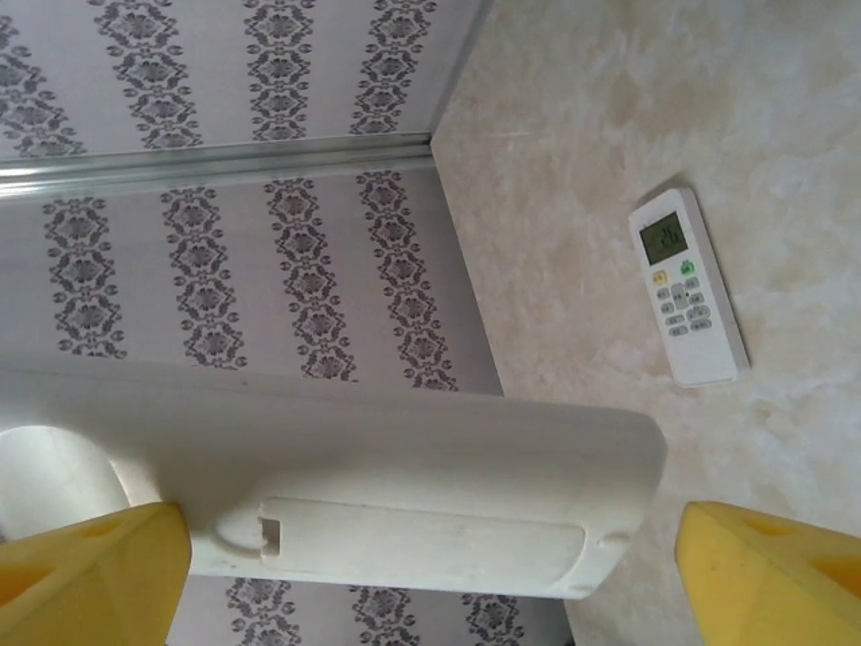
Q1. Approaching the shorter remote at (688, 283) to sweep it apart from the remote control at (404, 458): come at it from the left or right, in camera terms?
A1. Left.

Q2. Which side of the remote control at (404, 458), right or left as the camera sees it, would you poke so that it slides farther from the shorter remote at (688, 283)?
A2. Right.

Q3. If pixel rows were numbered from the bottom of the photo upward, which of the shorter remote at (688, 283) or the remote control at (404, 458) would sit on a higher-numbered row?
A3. The shorter remote.

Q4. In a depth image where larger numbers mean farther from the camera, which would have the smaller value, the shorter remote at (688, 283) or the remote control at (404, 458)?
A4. The remote control.

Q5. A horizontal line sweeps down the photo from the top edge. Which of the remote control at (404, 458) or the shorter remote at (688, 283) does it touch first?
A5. The shorter remote.

